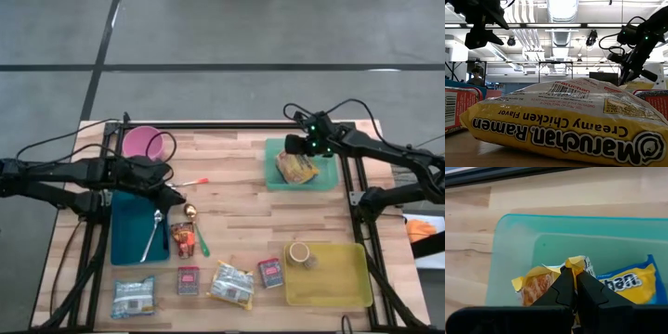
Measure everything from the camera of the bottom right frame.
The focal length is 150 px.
| pixel (x=501, y=183) rearward offset from pixel (x=536, y=234) (cm) | 4.1 |
| depth to pixel (x=454, y=270) (cm) | 30.3 |
| depth excess of pixel (x=493, y=259) over pixel (x=591, y=215) (cm) | 6.8 |
| pixel (x=513, y=219) z-depth (cm) | 24.8 |
| pixel (x=591, y=215) → pixel (x=513, y=219) length (cm) | 12.8 |
| pixel (x=493, y=259) / pixel (x=561, y=235) distance (cm) | 13.1 |
